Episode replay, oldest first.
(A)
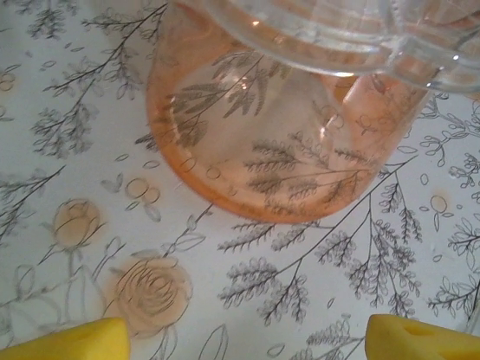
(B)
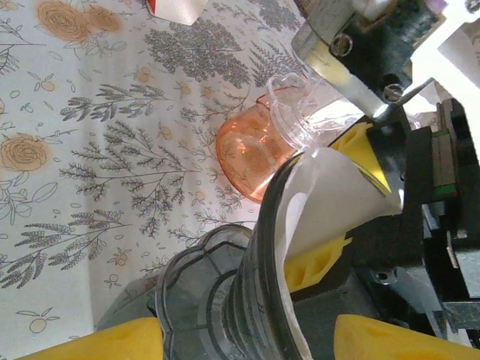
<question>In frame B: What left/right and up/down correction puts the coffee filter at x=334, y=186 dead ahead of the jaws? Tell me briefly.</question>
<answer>About 35mm to the right and 21mm up.</answer>
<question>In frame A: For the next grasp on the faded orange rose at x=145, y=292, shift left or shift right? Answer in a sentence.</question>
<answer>I'm going with left.</answer>
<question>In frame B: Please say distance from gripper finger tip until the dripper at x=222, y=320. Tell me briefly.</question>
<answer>60mm from the fingertips.</answer>
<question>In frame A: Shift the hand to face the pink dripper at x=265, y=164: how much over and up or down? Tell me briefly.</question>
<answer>8mm to the right and 23mm up.</answer>
